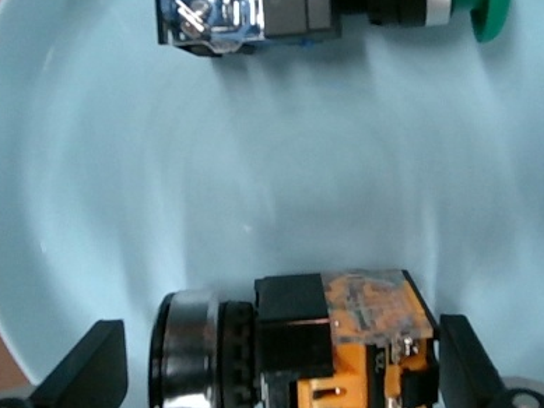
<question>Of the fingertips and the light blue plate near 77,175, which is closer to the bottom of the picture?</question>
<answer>The fingertips.</answer>
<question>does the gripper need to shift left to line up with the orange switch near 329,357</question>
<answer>No.</answer>
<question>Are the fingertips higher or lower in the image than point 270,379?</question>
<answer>Higher.</answer>
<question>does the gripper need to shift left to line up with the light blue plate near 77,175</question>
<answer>Yes.</answer>
